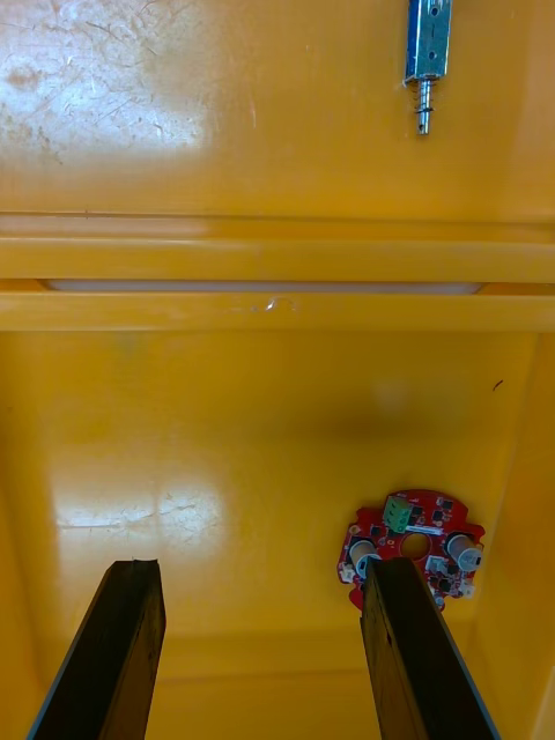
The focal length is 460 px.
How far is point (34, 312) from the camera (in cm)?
16.3
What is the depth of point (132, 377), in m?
0.239
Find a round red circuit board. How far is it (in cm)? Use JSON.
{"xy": [444, 530], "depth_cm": 27.9}
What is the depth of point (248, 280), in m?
0.165
